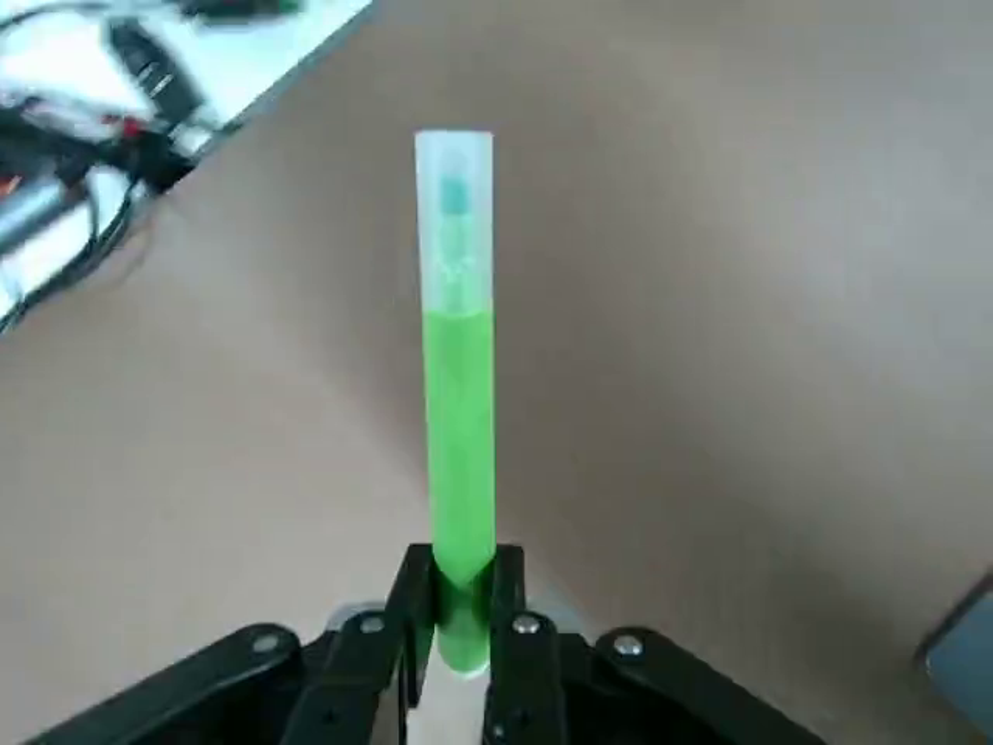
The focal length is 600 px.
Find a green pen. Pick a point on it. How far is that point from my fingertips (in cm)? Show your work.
Where the fingertips would meet: pixel (467, 576), depth: about 15.6 cm
Green pen: pixel (453, 159), depth: about 11.1 cm
Ahead = object depth - fingertip depth = 11.1 - 15.6 = -4.5 cm
Right of the fingertips: about 0.0 cm
Down from the fingertips: about -9.2 cm
Straight-line distance = sqrt(ahead^2 + right^2 + down^2) = sqrt((-4.5)^2 + 0.0^2 + (-9.2)^2) = 10.2 cm
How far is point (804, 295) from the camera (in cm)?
43.9
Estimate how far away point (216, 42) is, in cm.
44.6
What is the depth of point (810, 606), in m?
0.423
